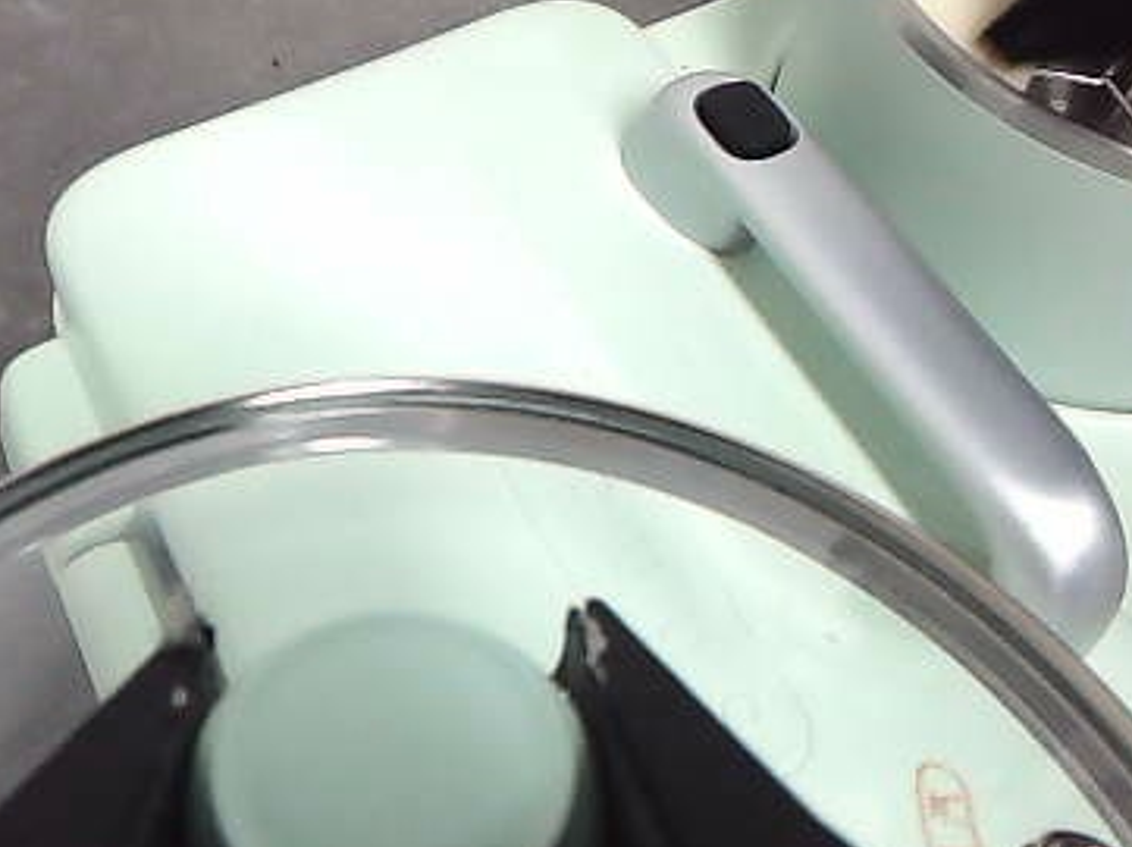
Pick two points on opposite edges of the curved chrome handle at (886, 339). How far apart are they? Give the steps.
Actual span ~ 13.6 cm
Endpoints: (660, 92), (1121, 596)
Span in the image = sqrt((1121 - 660)**2 + (596 - 92)**2) = 683 px
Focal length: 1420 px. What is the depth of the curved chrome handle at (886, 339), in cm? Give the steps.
Depth = focal length * actual span / span in the image = 1420 * 13.6 / 683 = 28.3 cm
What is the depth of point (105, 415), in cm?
31.4
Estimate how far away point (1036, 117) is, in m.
0.283
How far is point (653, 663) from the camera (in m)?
0.105
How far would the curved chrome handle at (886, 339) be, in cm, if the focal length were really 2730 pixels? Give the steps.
Depth = focal length * actual span / span in the image = 2730 * 13.6 / 683 = 54.4 cm
